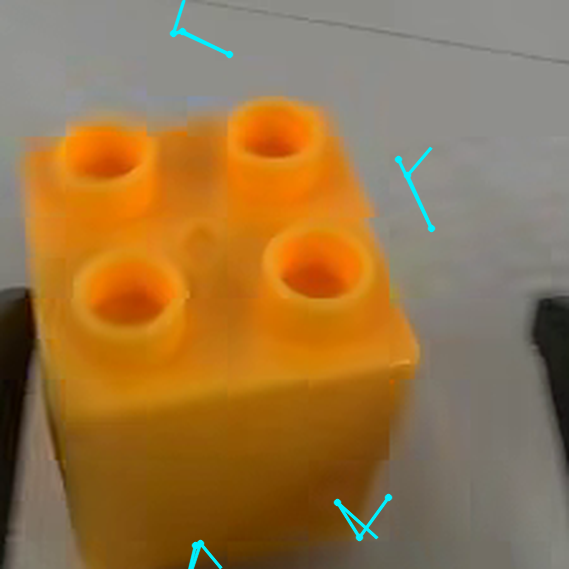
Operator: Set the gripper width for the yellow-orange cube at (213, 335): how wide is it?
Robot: Somewhere near 3cm.
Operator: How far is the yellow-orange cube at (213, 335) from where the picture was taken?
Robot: 9cm or so.
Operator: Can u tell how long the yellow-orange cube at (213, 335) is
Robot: Around 5cm long.
